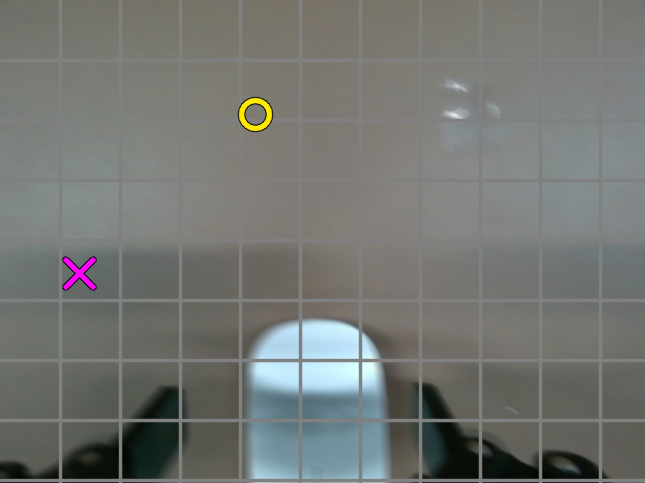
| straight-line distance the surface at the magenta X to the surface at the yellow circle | 115 mm. |
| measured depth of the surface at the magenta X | 188 mm. |
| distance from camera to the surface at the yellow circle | 181 mm. |
